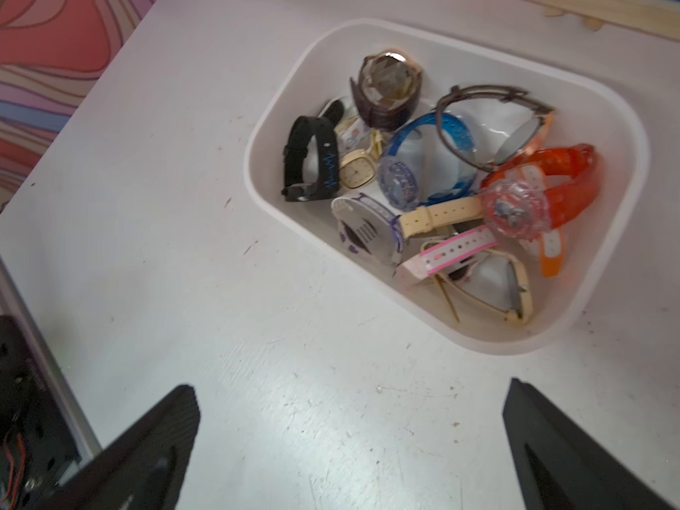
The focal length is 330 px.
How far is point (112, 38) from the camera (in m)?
0.507
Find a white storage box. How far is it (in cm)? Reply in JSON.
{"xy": [596, 118], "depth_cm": 20.3}
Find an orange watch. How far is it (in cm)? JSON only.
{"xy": [524, 210], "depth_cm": 19.9}
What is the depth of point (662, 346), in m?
0.204
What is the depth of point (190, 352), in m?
0.300
